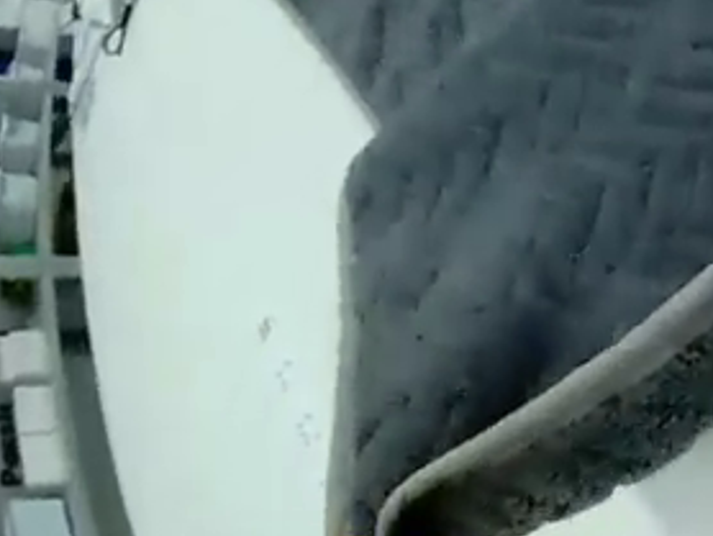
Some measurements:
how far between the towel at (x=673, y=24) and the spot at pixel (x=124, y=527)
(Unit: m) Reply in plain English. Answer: About 2.54 m, straight-line.
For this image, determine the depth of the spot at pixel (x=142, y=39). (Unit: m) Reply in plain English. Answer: I'd say 0.75 m.
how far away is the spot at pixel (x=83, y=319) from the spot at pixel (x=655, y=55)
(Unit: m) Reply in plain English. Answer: About 2.95 m apart.
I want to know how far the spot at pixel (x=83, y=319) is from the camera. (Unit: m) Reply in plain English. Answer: I'd say 2.64 m.
